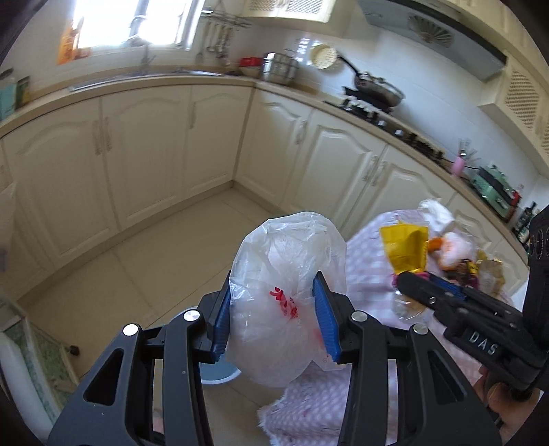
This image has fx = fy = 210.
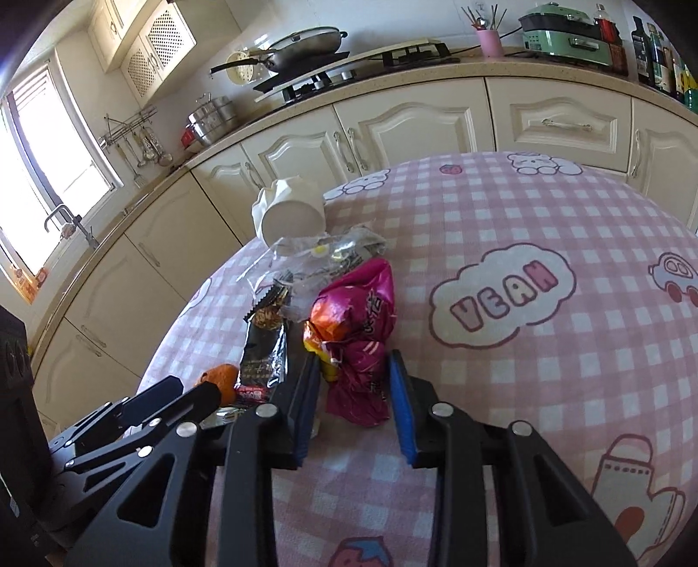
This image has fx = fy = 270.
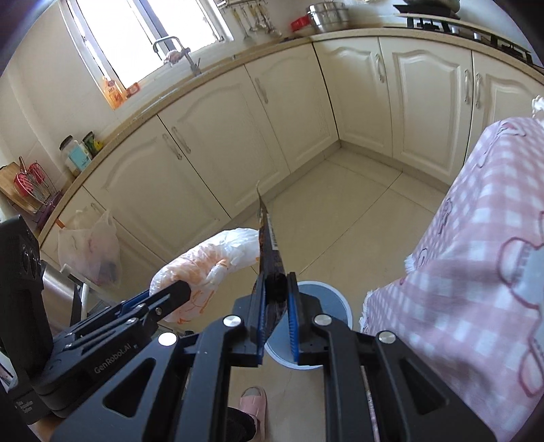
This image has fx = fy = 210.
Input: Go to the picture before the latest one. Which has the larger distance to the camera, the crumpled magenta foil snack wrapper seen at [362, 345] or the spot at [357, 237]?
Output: The spot at [357, 237].
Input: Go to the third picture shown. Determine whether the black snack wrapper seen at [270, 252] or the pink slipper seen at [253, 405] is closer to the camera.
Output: The black snack wrapper.
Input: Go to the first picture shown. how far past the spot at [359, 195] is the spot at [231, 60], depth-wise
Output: Around 315 mm.
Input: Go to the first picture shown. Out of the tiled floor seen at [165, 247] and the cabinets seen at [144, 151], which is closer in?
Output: The cabinets.
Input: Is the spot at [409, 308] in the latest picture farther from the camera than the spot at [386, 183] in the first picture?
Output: Nope.
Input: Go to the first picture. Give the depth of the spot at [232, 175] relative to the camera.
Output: Around 1443 mm.
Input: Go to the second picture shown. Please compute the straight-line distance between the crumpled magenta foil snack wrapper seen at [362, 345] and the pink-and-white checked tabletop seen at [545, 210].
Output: Around 170 mm.
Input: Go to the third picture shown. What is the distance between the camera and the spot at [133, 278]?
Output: Around 926 mm.
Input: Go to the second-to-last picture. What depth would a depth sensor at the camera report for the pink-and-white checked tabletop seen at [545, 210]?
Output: Around 157 mm.
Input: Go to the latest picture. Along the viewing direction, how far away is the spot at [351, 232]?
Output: Around 903 mm.
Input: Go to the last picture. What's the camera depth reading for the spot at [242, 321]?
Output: Around 78 mm.
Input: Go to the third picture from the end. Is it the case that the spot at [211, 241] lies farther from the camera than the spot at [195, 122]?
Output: Yep.
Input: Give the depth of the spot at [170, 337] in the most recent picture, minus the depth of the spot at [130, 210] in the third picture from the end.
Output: -802 mm.
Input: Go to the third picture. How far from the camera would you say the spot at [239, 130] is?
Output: Around 874 mm.
